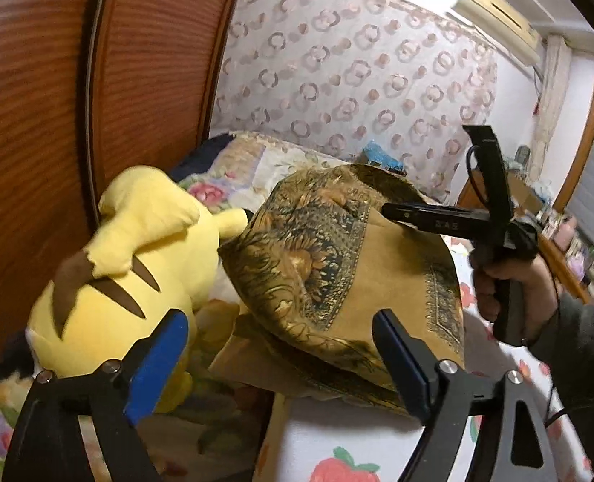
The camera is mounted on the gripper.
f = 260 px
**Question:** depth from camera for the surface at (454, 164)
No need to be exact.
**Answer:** ~184 centimeters

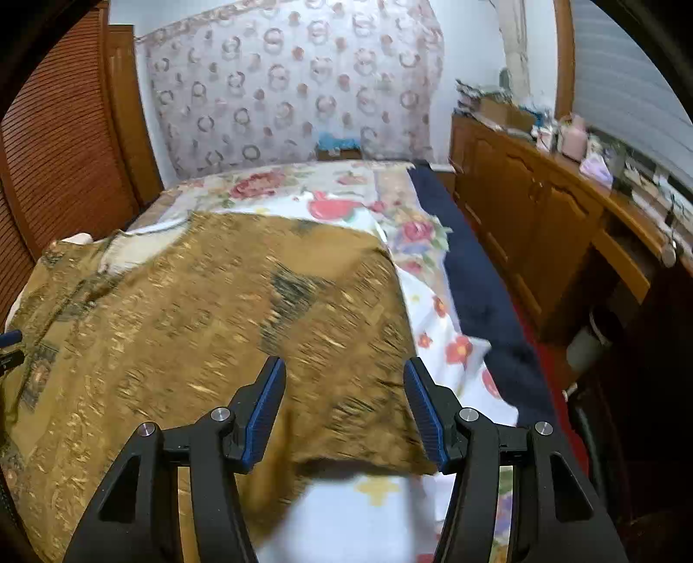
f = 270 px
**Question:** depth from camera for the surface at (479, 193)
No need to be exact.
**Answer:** ~143 centimeters

